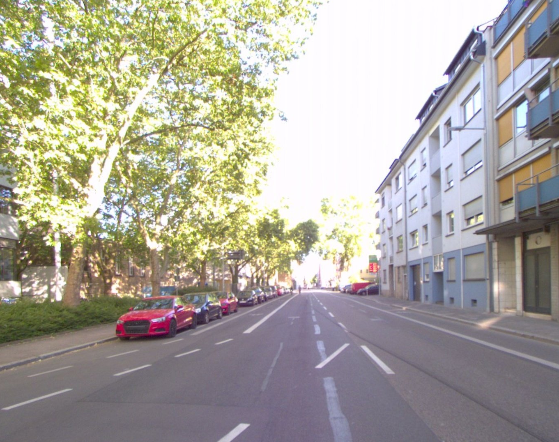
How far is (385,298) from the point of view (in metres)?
35.7

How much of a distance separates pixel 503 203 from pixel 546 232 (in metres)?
3.72

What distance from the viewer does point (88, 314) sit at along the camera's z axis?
14.8 m

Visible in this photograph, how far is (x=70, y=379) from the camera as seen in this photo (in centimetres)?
736

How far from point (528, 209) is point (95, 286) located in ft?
142

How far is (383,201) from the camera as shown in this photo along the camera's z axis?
142 feet

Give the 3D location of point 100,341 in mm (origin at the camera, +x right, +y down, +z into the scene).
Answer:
(-5912, 4094, 12374)

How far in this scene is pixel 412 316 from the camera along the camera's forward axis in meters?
18.3

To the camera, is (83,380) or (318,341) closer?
(83,380)

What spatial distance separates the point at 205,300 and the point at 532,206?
1436 centimetres

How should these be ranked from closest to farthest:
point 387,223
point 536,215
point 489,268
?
point 536,215 < point 489,268 < point 387,223

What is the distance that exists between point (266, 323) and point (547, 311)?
36.4 feet

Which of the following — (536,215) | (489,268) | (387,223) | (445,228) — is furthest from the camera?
(387,223)

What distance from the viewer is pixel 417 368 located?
6.86 meters

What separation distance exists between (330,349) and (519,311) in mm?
9848

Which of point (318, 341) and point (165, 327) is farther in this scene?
point (165, 327)

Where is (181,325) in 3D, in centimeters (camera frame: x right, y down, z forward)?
(-350, 388, 1342)

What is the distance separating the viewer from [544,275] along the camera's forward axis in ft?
42.9

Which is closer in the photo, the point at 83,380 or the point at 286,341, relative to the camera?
the point at 83,380

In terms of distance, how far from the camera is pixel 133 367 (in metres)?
8.24

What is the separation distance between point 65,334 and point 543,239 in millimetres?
17795

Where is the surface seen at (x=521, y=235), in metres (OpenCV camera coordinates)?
(9.85, 0.63, 14.61)

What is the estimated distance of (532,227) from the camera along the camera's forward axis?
13.9 metres
